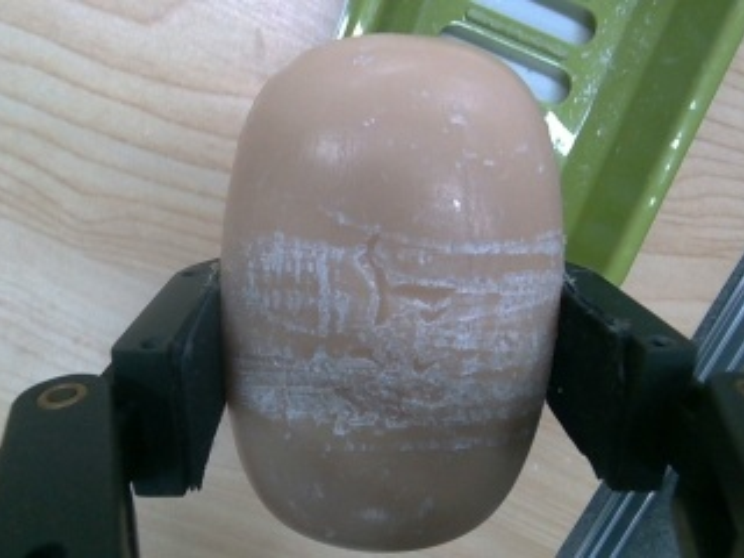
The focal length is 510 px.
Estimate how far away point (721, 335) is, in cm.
93.7
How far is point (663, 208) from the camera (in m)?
0.169
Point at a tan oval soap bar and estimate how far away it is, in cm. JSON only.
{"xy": [391, 256], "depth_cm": 6.9}
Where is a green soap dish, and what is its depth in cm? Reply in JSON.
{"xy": [621, 61], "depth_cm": 14.8}
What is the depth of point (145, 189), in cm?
15.8
